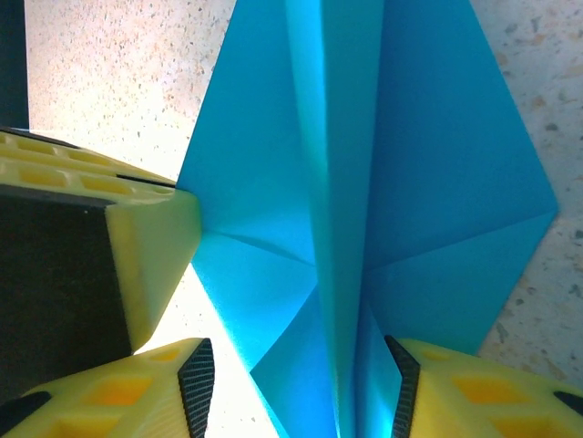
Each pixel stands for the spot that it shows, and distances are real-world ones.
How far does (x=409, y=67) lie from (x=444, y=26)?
0.011m

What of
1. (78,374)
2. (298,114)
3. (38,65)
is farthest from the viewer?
(38,65)

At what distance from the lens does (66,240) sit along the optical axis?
6.1 cm

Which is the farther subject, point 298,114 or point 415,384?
point 298,114

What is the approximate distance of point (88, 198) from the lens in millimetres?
67

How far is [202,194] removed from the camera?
103 millimetres

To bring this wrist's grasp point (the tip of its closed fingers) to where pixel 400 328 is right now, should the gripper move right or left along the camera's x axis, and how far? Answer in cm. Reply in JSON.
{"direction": "right", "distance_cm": 2.8}

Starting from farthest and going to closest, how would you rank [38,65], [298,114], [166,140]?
[38,65]
[166,140]
[298,114]

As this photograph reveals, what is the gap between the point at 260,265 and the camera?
4.25 inches

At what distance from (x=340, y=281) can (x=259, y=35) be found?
0.067 m

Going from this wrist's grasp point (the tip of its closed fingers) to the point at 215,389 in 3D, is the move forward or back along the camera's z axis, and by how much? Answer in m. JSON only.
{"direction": "forward", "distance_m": 0.090}

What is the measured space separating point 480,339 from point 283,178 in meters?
0.065

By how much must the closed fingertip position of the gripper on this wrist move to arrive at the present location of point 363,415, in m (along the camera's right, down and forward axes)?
(0.019, 0.020, 0.008)

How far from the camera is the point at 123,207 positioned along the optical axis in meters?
0.066

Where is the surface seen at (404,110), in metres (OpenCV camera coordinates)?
(0.028, -0.028, 0.089)

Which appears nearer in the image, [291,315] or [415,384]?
[415,384]

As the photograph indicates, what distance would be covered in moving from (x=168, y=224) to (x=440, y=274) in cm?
6.8

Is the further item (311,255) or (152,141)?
(152,141)

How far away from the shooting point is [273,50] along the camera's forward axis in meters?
0.093

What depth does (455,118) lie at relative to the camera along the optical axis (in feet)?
0.273

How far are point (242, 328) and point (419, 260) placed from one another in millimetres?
59

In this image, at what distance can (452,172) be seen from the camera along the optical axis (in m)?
0.085

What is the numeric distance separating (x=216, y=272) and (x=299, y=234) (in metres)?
0.029

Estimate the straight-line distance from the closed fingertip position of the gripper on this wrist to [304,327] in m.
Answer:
0.015

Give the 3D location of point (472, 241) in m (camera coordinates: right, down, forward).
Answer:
(0.043, 0.004, 0.084)

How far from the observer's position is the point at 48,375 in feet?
0.221

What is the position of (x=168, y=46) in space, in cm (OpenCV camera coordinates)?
(-6.5, -9.2, 18.5)
